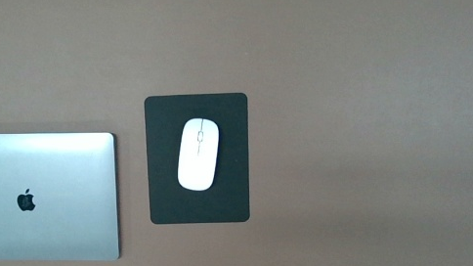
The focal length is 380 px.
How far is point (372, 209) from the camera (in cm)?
62.3
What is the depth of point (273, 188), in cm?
62.1
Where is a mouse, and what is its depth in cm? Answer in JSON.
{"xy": [201, 134], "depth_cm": 59.0}
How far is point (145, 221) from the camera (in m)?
0.633
